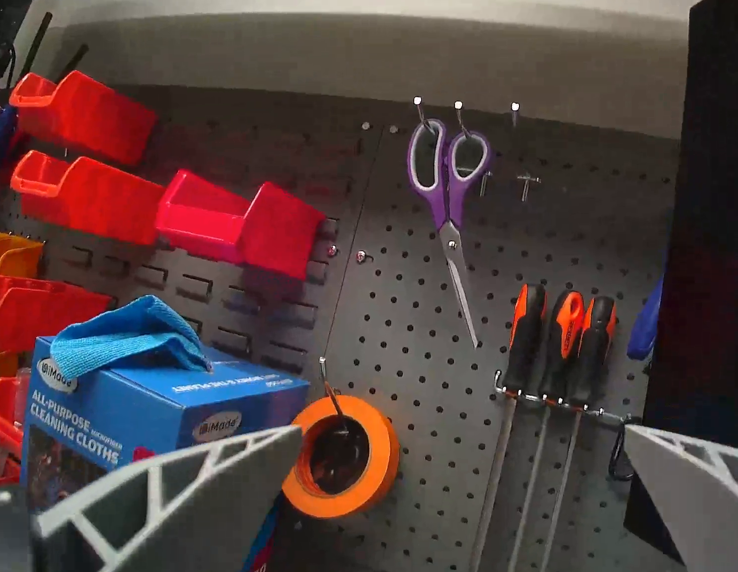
Compare pixel (1, 462) with pixel (540, 555): which one is closer to the camera? Answer in a sentence.
Looking at pixel (1, 462) and pixel (540, 555), the camera sits closer to pixel (540, 555).
Calculate the distance from pixel (540, 555) to pixel (84, 316). [cm] Answer in a sentence.
As the crow flies, pixel (540, 555) to pixel (84, 316) is 60.3 cm.
what's the real distance pixel (628, 477) to pixel (466, 403)
[cm] Answer in a sentence.
Taking depth into account, pixel (628, 477) and pixel (466, 403) are 17.0 cm apart.
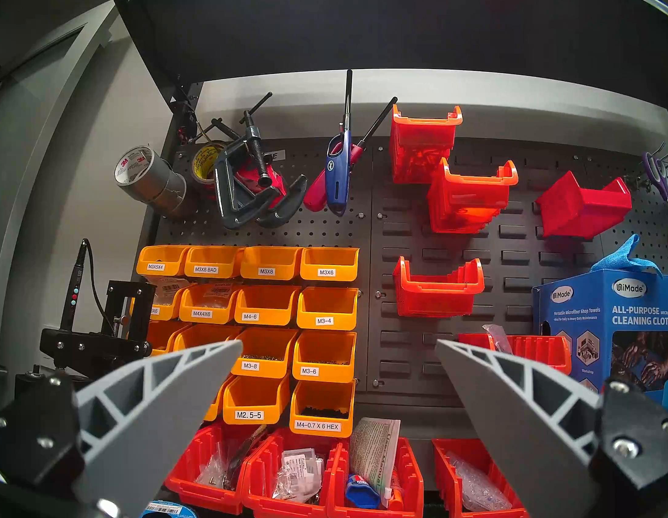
Compare pixel (361, 264) with pixel (117, 27): which one is closer to the camera? Answer in a sentence.
Looking at pixel (361, 264) and pixel (117, 27), the camera sits closer to pixel (361, 264).
Calculate the distance from pixel (117, 27) to pixel (179, 38). [cm] Answer in a sentence.
As the crow flies, pixel (117, 27) to pixel (179, 38) is 98.3 cm.
what's the real distance pixel (120, 215) to pixel (434, 235)
[cm] Answer in a sentence.
Taking depth into account, pixel (120, 215) and pixel (434, 235) are 83.8 cm apart.
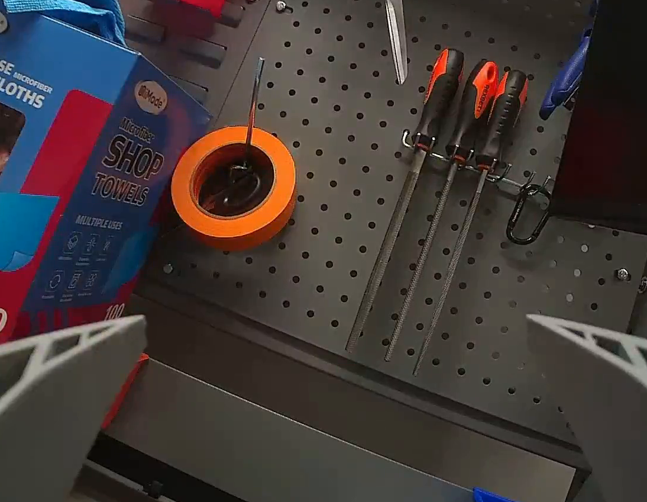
Compare pixel (334, 228) with pixel (35, 272): which one is closer to the camera? Answer in a sentence.
Looking at pixel (334, 228) and pixel (35, 272), the camera sits closer to pixel (35, 272).
Calculate the distance from pixel (35, 272) to pixel (271, 466). [cm] Answer in a sentence.
As the crow flies, pixel (35, 272) to pixel (271, 466) is 27.0 cm.
what's the real distance pixel (330, 34) to pixel (463, 398)
[cm] Answer in a sentence.
Taking depth into account, pixel (330, 34) and pixel (463, 398) are 39.2 cm apart.
